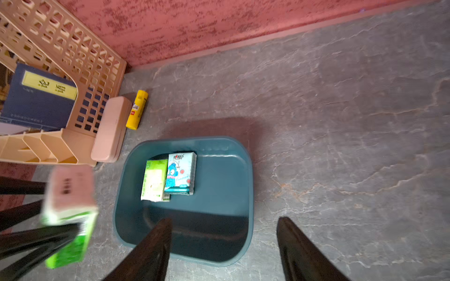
Camera-to-light green pocket tissue pack near (69,206) range?
Answer:
about 4.9 inches
how much do we shift the wrist sideways to center the fingers on the pink case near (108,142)
Answer:
11.1 inches left
How far must I push the gripper forward so the fingertips line up with the pink case?
Answer:
about 11.0 inches
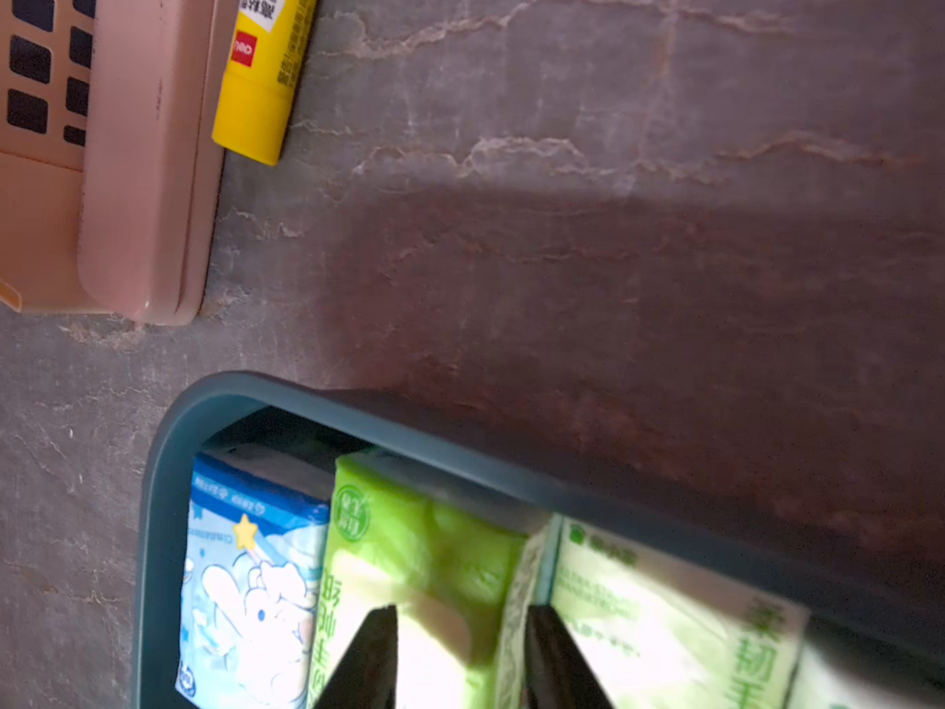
Camera-to-dark teal storage box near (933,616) range?
Answer:
about 2.2 inches
how much do we shift the wrist sideways to center the fingers on the dark teal storage box
Answer:
2.3 inches right
How far must I push the gripper forward so the fingertips line up with the blue pocket tissue pack near (258,519)?
Answer:
about 1.4 inches
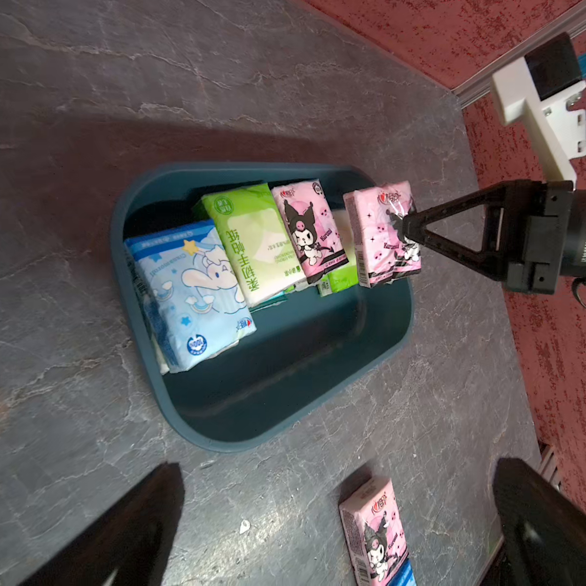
Camera-to-dark teal storage box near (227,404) range?
Answer:
about 9.7 inches
how much do we shift the wrist sideways to center the fingers on the light green pack near (243,212)
Answer:
2.6 inches left
How far must I push the gripper forward so the fingertips line up with the pink pack near (299,198)?
Answer:
about 7.9 inches
